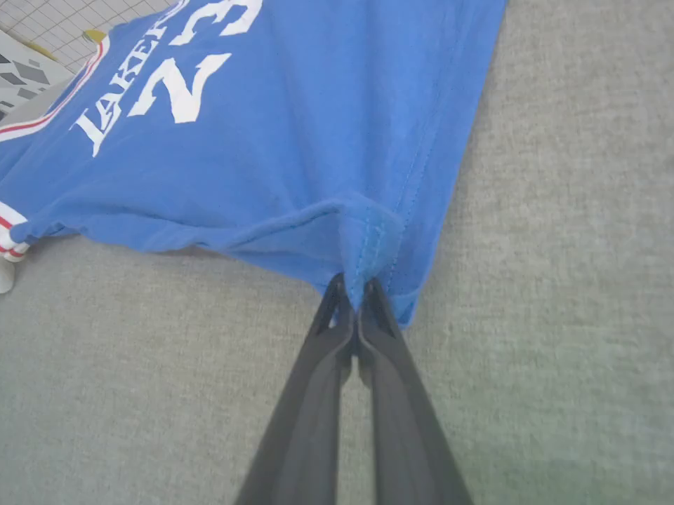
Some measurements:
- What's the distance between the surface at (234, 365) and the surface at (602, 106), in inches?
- 6.8 inches
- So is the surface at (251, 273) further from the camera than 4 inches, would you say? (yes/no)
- yes
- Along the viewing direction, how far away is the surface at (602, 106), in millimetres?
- 117 millimetres
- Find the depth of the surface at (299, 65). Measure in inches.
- 7.0 inches
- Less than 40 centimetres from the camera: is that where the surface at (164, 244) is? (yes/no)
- yes
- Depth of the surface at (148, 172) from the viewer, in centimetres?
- 20.7 centimetres
